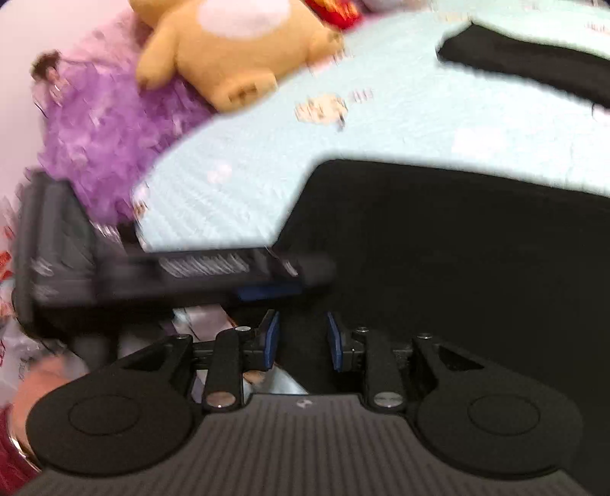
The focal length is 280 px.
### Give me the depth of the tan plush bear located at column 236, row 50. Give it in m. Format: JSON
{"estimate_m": 0.54}

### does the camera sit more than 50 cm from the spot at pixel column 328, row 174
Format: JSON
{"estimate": false}

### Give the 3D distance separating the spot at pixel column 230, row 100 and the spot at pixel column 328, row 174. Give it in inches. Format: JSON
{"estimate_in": 18}

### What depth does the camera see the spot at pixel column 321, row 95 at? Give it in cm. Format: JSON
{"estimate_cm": 47}

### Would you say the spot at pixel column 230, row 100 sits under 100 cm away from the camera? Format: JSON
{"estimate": true}

